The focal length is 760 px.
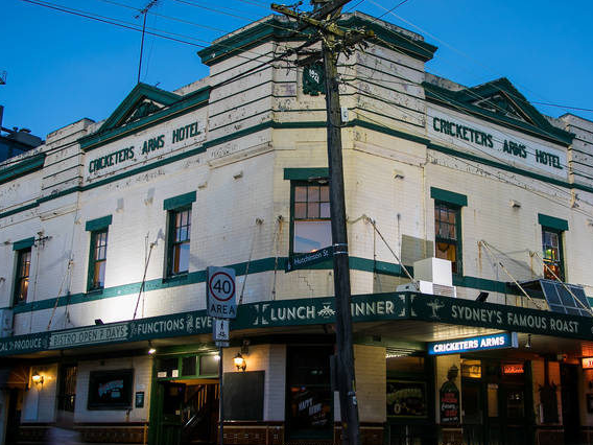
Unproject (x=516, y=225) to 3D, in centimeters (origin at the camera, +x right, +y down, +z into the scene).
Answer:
(588, 7, 2005)

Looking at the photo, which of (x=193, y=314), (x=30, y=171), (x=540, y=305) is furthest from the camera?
(x=30, y=171)

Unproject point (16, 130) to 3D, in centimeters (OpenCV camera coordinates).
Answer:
(-2223, -732, 6170)

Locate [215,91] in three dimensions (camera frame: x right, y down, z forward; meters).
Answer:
(-2.01, -3.28, 19.23)

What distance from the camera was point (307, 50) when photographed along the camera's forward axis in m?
16.7

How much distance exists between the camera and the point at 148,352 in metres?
19.2

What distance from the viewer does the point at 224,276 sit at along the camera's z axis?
1417cm

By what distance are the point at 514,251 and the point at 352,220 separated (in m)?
5.49

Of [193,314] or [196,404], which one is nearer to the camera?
[193,314]

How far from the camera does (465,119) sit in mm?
19907

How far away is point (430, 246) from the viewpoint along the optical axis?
58.6 ft

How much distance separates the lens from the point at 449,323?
1463 cm

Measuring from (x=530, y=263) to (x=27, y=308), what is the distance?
48.5 feet

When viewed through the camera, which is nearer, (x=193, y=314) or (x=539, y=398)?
(x=193, y=314)

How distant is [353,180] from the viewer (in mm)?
16972

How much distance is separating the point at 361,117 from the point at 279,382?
246 inches

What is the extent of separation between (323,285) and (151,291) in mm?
5202

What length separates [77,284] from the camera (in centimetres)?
2173

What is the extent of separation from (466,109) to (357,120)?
420 centimetres

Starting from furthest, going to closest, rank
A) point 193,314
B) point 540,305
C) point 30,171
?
point 30,171 → point 540,305 → point 193,314

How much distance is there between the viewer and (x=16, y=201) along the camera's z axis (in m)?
25.3

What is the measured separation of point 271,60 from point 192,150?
13.7 ft
